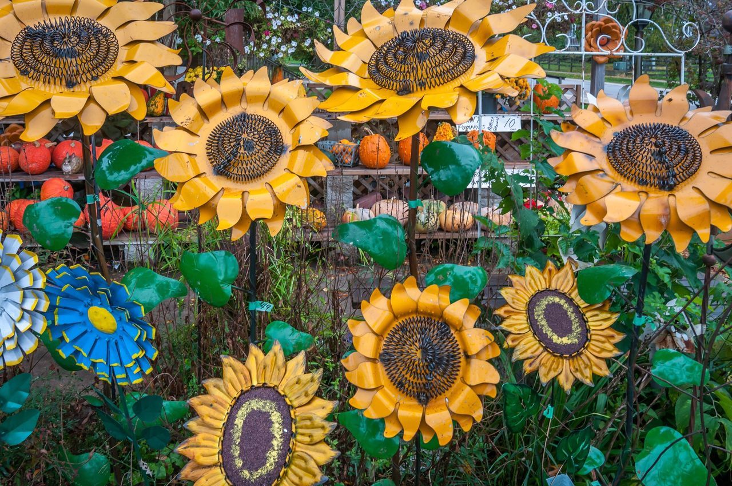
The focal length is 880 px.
The black metal coil located at x=421, y=60 lies at roughly seven feet from the camera.
The metal flower stem located at x=94, y=203 lies at roughly eight feet from the camera.
The metal sunflower sculpture located at x=243, y=149 lies at roughly seven feet from the camera.
The green metal leaf located at x=376, y=239 lies at roughly seven feet from the camera.
The blue metal pinwheel flower located at x=99, y=325 lies at roughly seven feet from the camera.
Measured point to point, the green metal leaf located at x=376, y=239 and the metal flower stem located at x=94, y=203 are three feet apart.
A straight line from the blue metal pinwheel flower located at x=99, y=325 to the black metal coil located at x=421, y=60 would be three feet long.
